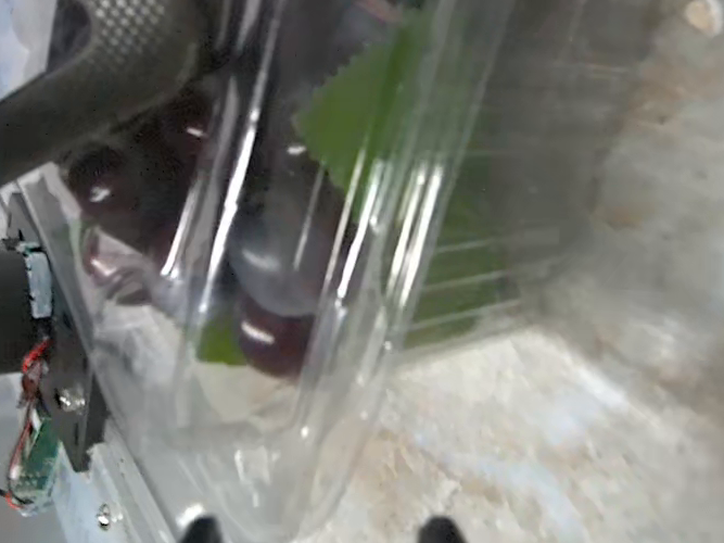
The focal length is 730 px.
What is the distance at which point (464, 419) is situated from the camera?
7.19 inches

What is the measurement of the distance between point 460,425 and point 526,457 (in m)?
0.02

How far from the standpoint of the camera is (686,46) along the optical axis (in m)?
0.13

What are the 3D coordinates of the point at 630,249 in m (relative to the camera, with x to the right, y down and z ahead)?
(0.051, -0.005, 0.143)

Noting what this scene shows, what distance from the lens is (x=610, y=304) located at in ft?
0.48

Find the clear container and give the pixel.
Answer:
(337, 391)

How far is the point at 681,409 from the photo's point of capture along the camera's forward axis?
13.8 cm

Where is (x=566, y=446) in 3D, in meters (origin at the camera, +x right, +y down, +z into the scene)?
(0.042, 0.032, 0.159)

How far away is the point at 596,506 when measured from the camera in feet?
0.51

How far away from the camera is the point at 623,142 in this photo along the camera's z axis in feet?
0.46

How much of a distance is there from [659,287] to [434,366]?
65 millimetres

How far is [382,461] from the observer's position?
0.684 feet

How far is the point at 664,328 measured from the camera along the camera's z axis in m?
0.14
